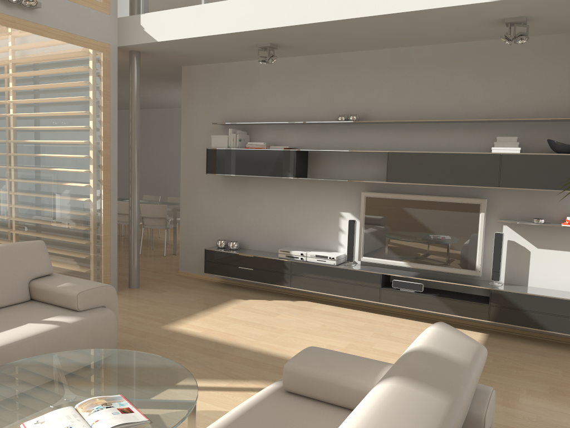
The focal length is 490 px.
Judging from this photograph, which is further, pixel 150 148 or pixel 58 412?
pixel 150 148

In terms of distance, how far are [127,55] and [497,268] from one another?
462 centimetres

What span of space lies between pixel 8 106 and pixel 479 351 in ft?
14.0

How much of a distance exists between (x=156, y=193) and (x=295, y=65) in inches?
279

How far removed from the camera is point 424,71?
15.9 ft

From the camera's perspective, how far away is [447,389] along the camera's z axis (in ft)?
5.15

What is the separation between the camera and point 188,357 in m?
3.79

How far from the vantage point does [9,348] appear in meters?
2.86

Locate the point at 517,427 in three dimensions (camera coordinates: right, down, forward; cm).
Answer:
(137, 126, 291)

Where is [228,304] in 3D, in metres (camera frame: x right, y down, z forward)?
(-0.60, 0.96, 5.26)

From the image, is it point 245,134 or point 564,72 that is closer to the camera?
point 564,72

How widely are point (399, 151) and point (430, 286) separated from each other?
140 centimetres

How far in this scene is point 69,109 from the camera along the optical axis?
4870mm

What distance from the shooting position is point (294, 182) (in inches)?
222

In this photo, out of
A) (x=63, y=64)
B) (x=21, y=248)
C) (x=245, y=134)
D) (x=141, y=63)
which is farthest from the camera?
(x=141, y=63)

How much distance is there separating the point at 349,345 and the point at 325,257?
1255 mm

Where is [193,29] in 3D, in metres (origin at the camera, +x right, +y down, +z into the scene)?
(-0.89, -1.80, 4.82)

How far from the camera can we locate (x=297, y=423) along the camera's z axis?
2.05 metres

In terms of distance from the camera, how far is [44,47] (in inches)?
181

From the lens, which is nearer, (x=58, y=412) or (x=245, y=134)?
(x=58, y=412)

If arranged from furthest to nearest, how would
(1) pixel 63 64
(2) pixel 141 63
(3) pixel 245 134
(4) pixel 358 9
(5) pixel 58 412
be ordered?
1. (2) pixel 141 63
2. (3) pixel 245 134
3. (1) pixel 63 64
4. (4) pixel 358 9
5. (5) pixel 58 412

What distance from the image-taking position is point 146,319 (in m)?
4.67

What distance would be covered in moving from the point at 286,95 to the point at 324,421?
4169 millimetres
